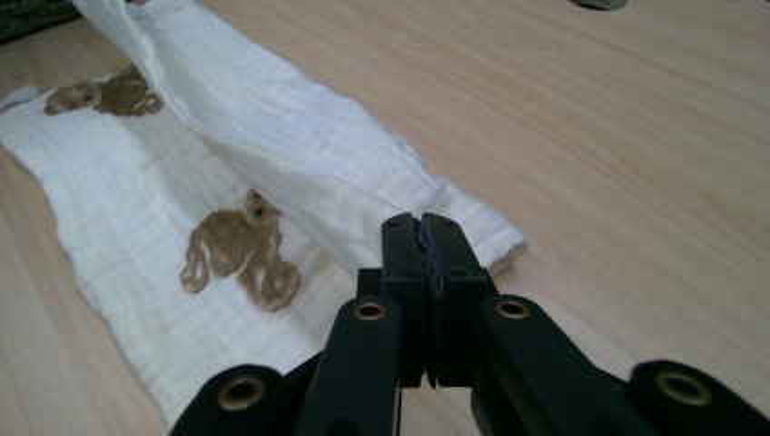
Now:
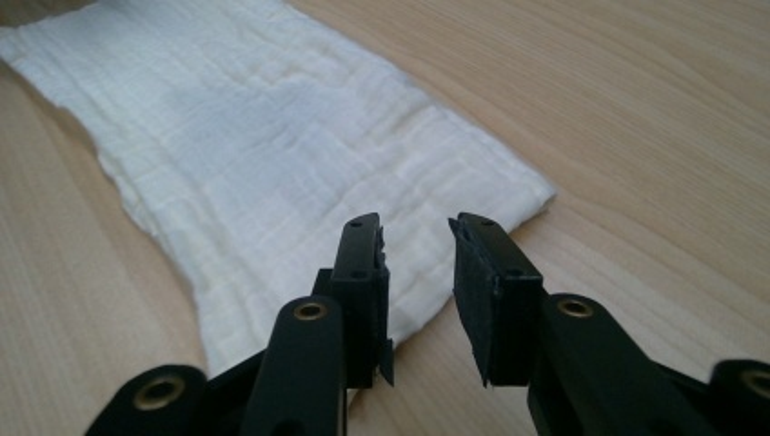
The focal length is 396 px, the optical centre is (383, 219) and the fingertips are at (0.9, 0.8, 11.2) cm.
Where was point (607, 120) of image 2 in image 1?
[537, 203]
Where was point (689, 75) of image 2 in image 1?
[609, 160]
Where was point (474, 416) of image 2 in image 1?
out of view
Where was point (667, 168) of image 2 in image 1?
[588, 250]
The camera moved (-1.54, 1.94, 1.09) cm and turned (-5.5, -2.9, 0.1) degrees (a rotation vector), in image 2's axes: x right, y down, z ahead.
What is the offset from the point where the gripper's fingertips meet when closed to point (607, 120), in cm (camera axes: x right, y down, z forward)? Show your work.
Same point in image 1: (537, 203)
Lens distortion: small
Corrected for the turn = (537, 203) rotated by (5.5, 2.9, -0.1) degrees = (562, 164)
Disparity in x = 562 - 607 = -45 px
Pixels from centre = 562 - 383 = 179 px
Depth = (focal length * move right - pixels from centre * move ahead) / disparity = (396 * (-1.54) - 179 * 1.09) / (-45) = (-609.84 - 195.11) / (-45) = -804.95 / (-45) = 17.9 cm
Right of the camera = (x - centre x) * depth / focal length = (607 - 383) * 17.9 / 396 = 10.1 cm
Down from the camera = (y - centre y) * depth / focal length = (120 - 219) * 17.9 / 396 = -4.5 cm
Offset = (right, down, depth) - fingertips = (10.1, -4.5, 17.9) - (0.9, 0.8, 11.2) = (9.2, -5.3, 6.7) cm
Between the fingers? no
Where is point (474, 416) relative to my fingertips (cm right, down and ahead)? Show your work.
Same point in image 1: out of view, so can't triangulate
Estimated depth: about 12.6 cm
Right of the camera = (x - centre x) * depth / focal length = (474 - 383) * 12.6 / 396 = 2.9 cm
Down from the camera = (y - centre y) * depth / focal length = (416 - 219) * 12.6 / 396 = 6.3 cm
Offset = (right, down, depth) - fingertips = (2.9, 6.3, 12.6) - (0.9, 0.8, 11.2) = (2.0, 5.5, 1.4) cm
Between the fingers? no
